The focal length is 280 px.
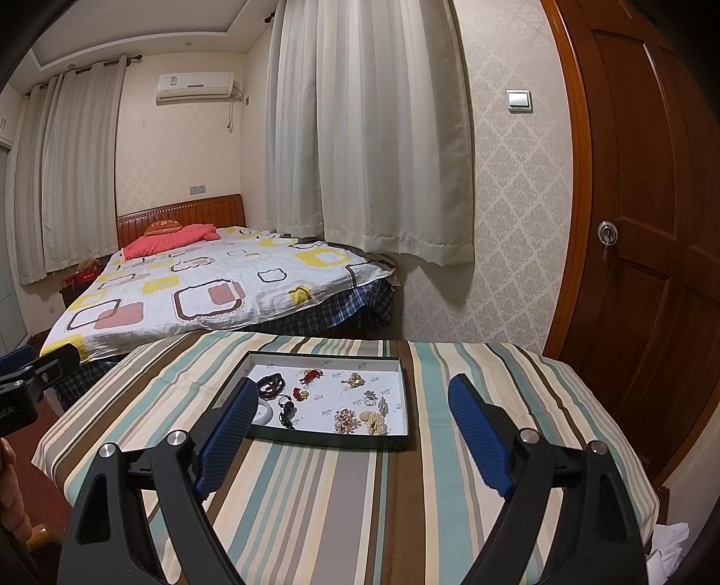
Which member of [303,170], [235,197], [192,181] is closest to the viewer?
[303,170]

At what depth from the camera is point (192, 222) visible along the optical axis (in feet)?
7.756

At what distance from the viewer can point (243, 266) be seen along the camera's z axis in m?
1.180

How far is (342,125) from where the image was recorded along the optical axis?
1102 mm

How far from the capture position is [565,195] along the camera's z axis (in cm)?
59.2

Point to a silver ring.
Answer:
[369,399]

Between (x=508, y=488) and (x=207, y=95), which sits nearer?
(x=508, y=488)

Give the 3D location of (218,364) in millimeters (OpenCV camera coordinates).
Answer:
(-308, 131, 580)

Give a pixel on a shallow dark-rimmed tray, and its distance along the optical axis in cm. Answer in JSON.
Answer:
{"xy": [402, 395], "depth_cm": 46.4}

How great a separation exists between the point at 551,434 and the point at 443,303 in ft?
2.555

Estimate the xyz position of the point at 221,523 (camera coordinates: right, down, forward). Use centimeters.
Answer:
(-16.5, 27.4, 24.1)

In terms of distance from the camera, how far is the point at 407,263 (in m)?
1.182

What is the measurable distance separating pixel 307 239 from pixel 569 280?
56.01 inches

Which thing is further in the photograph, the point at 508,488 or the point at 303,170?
the point at 303,170

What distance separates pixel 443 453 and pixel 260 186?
255.9cm

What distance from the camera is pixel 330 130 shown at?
1145 millimetres

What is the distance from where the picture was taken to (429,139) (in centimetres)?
78.2

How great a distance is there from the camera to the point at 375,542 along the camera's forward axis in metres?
0.235

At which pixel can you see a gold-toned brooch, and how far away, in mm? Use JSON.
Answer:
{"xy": [355, 379], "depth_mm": 531}

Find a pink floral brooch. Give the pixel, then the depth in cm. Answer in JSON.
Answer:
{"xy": [346, 418], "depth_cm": 44.1}

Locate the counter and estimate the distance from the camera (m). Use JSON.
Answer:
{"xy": [360, 495], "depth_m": 0.303}

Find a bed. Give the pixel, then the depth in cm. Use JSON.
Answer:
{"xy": [217, 279], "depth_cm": 101.1}

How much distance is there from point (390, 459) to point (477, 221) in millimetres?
830
